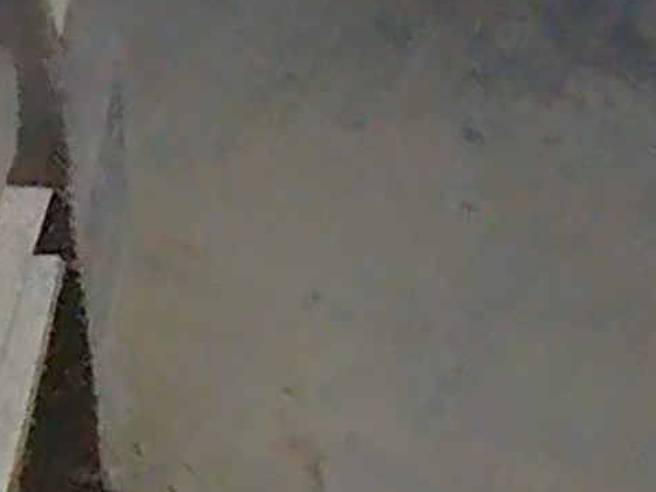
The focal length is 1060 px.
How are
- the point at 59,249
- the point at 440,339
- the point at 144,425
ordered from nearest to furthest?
the point at 59,249
the point at 144,425
the point at 440,339

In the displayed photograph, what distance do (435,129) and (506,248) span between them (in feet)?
0.663

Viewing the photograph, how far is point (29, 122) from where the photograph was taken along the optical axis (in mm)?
934

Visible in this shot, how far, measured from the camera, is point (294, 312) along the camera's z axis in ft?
5.371

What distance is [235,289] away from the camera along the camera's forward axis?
164.9 cm

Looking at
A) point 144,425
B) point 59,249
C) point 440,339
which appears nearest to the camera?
point 59,249

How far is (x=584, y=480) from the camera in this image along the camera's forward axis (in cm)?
142.9

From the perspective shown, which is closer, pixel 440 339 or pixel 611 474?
pixel 611 474

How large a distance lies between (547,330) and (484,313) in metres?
0.094

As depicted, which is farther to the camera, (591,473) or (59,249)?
(591,473)

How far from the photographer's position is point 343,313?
1624mm

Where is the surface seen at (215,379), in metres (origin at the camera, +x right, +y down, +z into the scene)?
(-0.161, 0.189, 1.521)

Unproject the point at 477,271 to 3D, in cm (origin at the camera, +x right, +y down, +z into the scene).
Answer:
(21.6, 3.5, 157.5)

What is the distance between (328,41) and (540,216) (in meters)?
0.385

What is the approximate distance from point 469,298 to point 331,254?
223 millimetres

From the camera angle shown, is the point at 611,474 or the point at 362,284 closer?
the point at 611,474

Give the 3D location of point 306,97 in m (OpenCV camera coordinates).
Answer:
(-0.032, -0.226, 1.609)

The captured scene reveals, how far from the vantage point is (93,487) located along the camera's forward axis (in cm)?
135.0

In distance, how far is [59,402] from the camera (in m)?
1.333

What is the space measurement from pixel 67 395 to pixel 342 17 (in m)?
0.610

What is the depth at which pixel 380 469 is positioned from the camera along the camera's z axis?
148.4 centimetres

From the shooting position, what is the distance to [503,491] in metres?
1.449

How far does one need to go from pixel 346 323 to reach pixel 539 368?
298 millimetres
